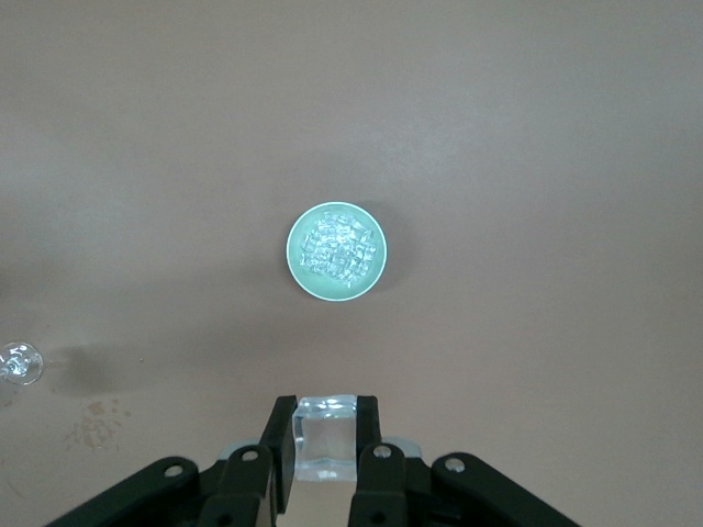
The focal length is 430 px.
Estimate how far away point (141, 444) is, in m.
0.676
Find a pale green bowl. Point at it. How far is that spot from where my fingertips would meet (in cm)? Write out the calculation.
Where the fingertips would meet: at (325, 419), depth ~ 16.4 cm
Pale green bowl: at (299, 265), depth ~ 59.4 cm
Ahead = object depth - fingertip depth = 59.4 - 16.4 = 43.0 cm
Right of the fingertips ~ -6.5 cm
Down from the fingertips ~ -6.0 cm
Distance = sqrt(ahead**2 + right**2 + down**2) = sqrt(43.0**2 + (-6.5)**2 + (-6.0)**2) = 43.9 cm
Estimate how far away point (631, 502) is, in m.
0.681
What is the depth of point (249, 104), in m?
0.591
